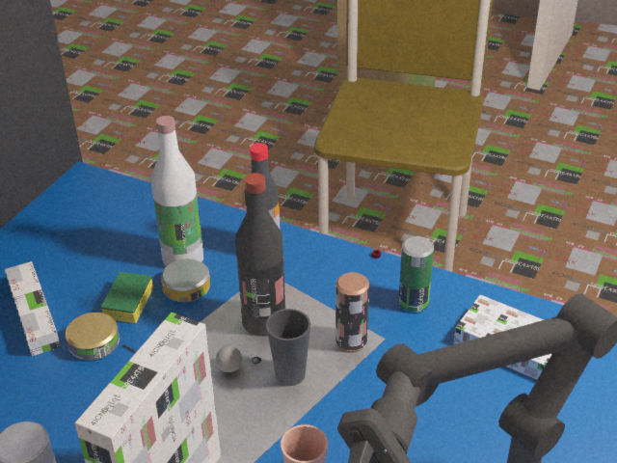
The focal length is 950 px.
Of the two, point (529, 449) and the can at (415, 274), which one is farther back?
can at (415, 274)
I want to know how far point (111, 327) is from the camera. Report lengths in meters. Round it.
1.6
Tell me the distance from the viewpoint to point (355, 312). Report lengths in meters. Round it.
1.5
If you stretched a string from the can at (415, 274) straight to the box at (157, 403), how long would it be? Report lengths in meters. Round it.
0.6
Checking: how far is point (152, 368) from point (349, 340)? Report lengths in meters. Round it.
0.5
